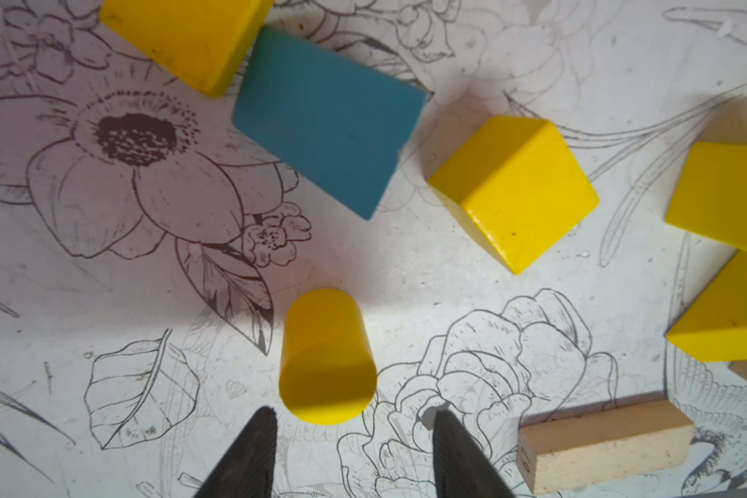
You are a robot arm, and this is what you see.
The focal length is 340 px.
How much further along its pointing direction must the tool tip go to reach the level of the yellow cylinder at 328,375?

0.011m

